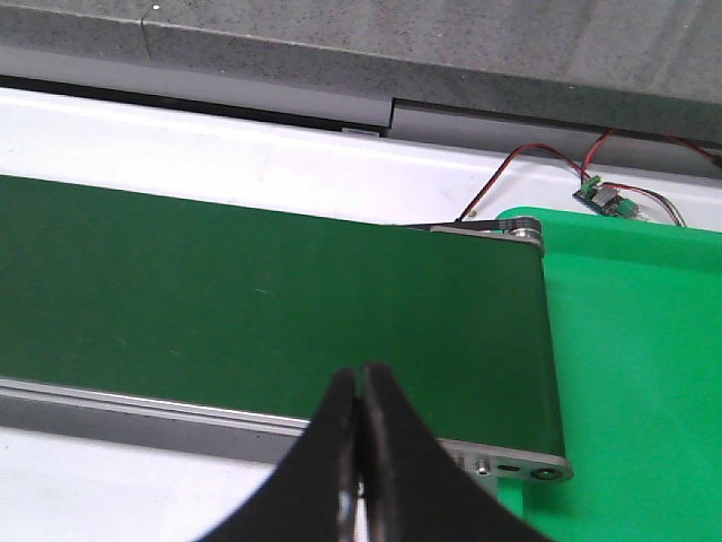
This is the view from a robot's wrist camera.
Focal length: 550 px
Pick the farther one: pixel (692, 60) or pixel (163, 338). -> pixel (692, 60)
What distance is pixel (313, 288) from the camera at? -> 34.6 cm
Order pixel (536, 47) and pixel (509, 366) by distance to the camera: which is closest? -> pixel (509, 366)
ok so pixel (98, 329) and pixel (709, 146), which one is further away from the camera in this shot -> pixel (709, 146)
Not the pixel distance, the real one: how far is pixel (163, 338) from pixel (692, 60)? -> 51.1 cm
